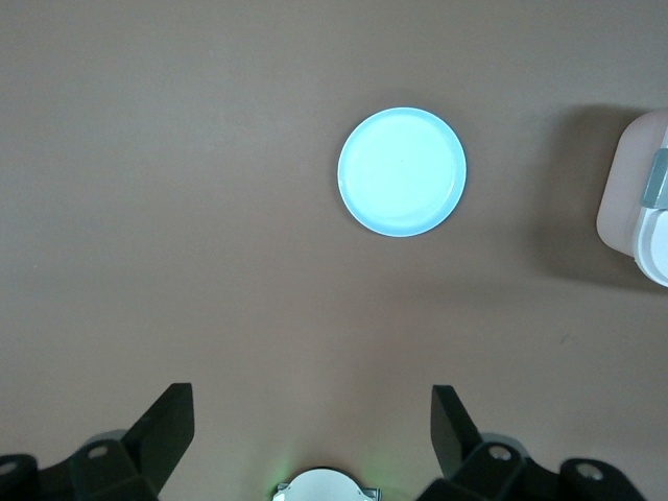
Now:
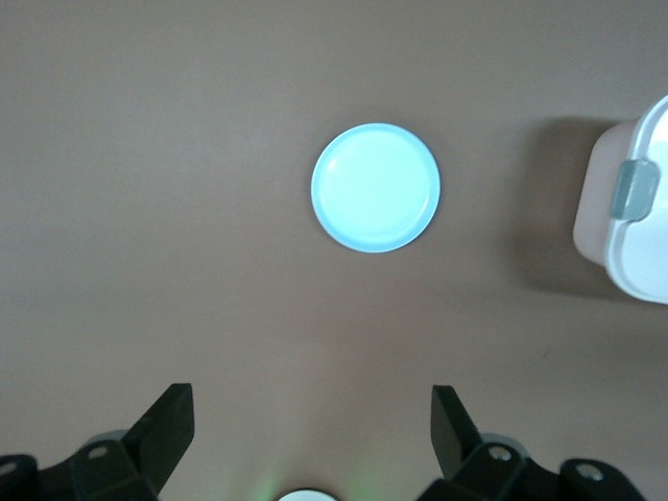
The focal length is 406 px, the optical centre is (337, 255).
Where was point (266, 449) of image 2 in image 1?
[284, 428]
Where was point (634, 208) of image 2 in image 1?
[665, 196]
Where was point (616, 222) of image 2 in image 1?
[647, 211]
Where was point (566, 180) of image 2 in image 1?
[592, 168]
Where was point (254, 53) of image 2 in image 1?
[282, 33]
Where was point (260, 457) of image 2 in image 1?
[278, 436]
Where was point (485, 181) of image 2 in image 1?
[511, 167]
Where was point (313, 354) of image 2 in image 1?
[333, 336]
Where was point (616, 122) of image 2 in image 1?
[647, 110]
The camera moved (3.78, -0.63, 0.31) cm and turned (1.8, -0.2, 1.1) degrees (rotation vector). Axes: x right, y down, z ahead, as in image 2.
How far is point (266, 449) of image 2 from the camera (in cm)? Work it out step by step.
Same point in image 1: (284, 428)
Lens distortion: small
With the camera's turn undone = (284, 428) rotated by (-1.8, 0.2, -1.1) degrees = (288, 444)
Shift in x = 288 - 266 = 22 px
Pixels from centre = 288 - 337 = -49 px
Depth = (focal length * move right - pixels from centre * move ahead) / shift = (406 * 3.78 - (-49) * 0.31) / 22 = (1534.68 - (-15.19)) / 22 = 1549.87 / 22 = 70.4 cm
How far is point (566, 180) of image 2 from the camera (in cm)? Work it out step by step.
Same point in image 1: (592, 168)
Lens distortion: small
With the camera's turn undone = (592, 168) rotated by (-1.8, 0.2, -1.1) degrees = (591, 176)
Shift in x = 591 - 566 = 25 px
Pixels from centre = 591 - 337 = 254 px
Depth = (focal length * move right - pixels from centre * move ahead) / shift = (406 * 3.78 - 254 * 0.31) / 25 = (1534.68 - 78.74) / 25 = 1455.94 / 25 = 58.2 cm
